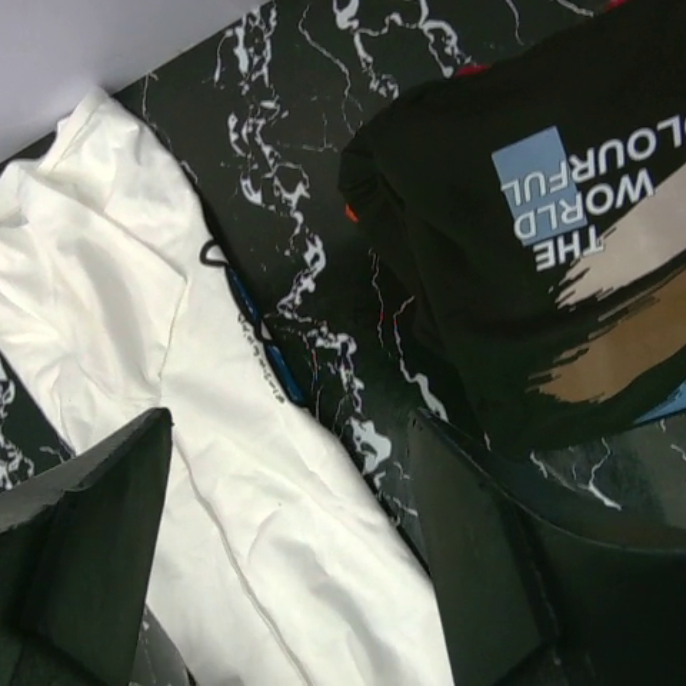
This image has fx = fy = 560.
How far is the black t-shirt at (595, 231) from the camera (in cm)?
28.5
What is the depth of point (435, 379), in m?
0.41
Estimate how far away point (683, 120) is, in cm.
25.0
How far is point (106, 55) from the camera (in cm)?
43.8
